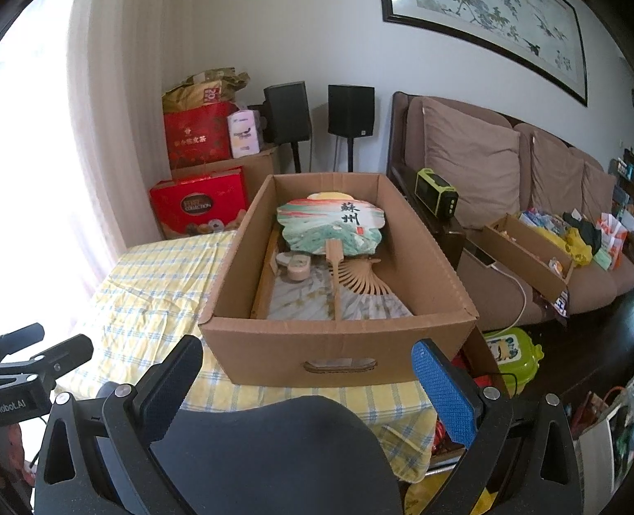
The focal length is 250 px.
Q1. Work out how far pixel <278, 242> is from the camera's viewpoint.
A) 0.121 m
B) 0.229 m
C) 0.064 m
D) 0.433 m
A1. D

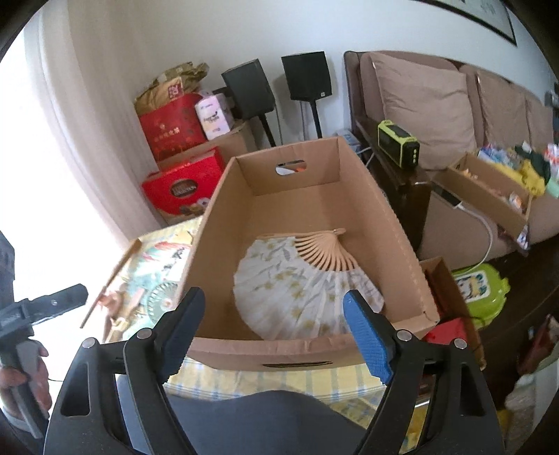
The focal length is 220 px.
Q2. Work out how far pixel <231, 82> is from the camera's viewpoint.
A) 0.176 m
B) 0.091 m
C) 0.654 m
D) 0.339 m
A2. C

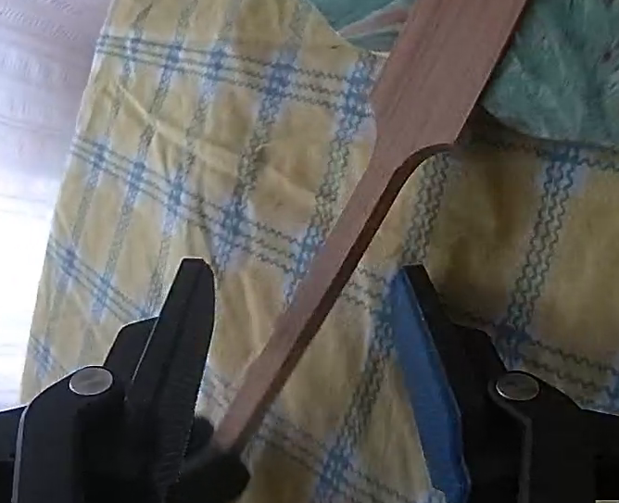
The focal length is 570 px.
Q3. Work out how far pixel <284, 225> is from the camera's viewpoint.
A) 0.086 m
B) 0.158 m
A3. B

